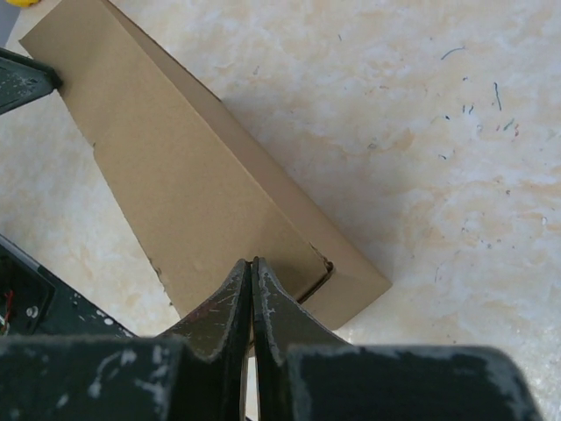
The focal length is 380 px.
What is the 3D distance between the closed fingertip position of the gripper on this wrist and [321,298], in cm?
3.6

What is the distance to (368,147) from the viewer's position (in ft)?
1.113

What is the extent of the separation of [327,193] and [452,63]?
151 mm

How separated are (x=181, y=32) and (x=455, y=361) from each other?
50.1 cm

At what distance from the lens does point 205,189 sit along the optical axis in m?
0.172

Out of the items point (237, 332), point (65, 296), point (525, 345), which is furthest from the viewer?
point (65, 296)

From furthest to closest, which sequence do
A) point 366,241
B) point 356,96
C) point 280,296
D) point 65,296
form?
point 65,296 > point 356,96 > point 366,241 > point 280,296

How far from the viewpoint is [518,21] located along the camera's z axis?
31.2 cm

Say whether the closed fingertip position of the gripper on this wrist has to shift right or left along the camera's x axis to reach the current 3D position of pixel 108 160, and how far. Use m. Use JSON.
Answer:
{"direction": "left", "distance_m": 0.082}

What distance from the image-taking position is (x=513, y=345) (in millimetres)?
272

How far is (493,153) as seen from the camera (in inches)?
11.84

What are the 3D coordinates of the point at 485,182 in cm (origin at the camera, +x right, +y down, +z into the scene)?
(15.7, -2.1, 29.9)

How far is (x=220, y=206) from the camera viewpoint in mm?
168

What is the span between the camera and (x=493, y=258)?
11.29 inches

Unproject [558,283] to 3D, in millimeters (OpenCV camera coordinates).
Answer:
(192, 51, 269)

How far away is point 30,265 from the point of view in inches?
18.94

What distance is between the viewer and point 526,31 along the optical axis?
1.013 ft

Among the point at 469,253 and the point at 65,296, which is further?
the point at 65,296

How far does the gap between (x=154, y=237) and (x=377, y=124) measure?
23.7 cm

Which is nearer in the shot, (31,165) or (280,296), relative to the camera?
(280,296)

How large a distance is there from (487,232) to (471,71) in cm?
13.4

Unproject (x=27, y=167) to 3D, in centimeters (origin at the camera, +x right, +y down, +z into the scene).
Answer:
(-36.5, -6.3, 52.5)

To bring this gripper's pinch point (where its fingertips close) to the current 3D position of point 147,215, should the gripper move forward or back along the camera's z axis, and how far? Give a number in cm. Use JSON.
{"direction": "forward", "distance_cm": 3.2}

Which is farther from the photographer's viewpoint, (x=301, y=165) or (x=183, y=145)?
(x=301, y=165)

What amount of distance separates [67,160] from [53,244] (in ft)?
0.372

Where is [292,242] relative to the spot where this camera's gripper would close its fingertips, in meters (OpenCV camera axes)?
(0.016, -0.009, 0.004)

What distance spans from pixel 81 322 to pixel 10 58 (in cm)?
31.3
